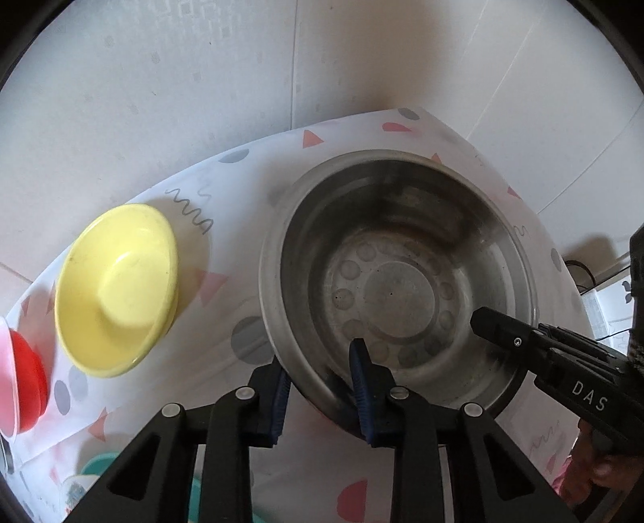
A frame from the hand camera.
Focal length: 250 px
the yellow plastic bowl at (117, 290) z-depth: 0.14 m
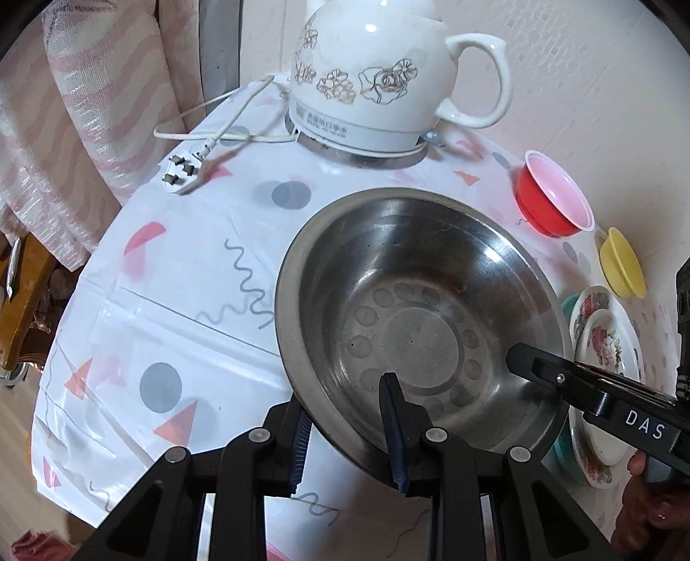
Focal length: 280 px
the point at (136, 326) z-depth: 0.14 m
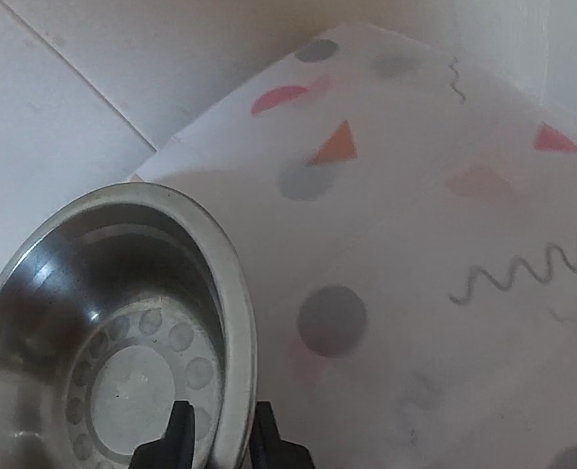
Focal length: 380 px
the point at (4, 398) z-depth: 0.14 m
